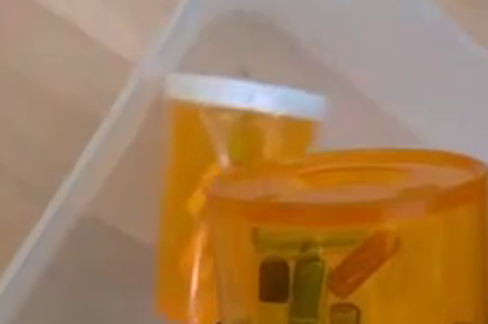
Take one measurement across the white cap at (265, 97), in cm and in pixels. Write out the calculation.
True size ~ 5.1 cm
Endpoints: (166, 83), (324, 106)
Size in the image = sqrt((324 - 166)**2 + (106 - 83)**2) = 160 px
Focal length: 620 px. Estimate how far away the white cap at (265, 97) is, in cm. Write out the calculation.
Depth = focal length * true size / size in the image = 620 * 5.1 / 160 = 19.8 cm
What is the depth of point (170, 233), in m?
0.19
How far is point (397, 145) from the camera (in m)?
0.22
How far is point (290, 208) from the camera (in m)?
0.07
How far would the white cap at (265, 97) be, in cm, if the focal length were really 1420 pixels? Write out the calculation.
Depth = focal length * true size / size in the image = 1420 * 5.1 / 160 = 45.3 cm
